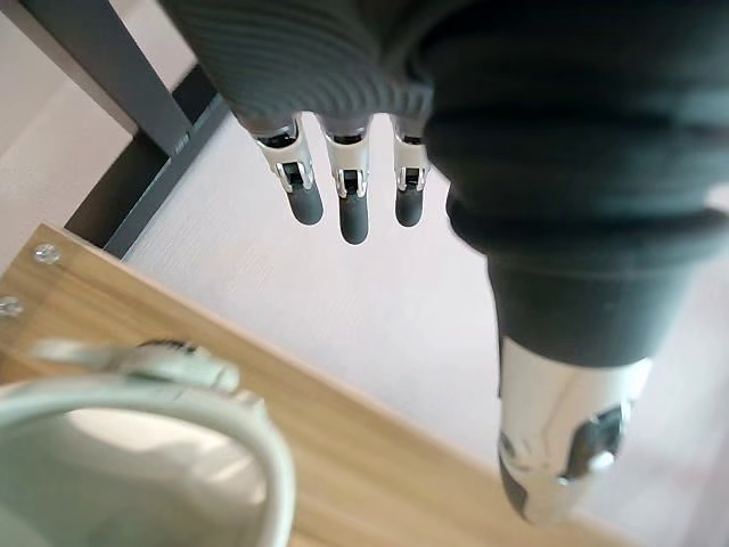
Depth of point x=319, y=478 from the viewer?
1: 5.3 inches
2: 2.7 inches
1
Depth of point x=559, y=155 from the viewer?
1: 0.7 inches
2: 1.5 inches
2
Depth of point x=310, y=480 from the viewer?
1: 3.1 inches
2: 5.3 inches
2
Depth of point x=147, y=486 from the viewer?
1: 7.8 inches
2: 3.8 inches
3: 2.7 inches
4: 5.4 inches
2
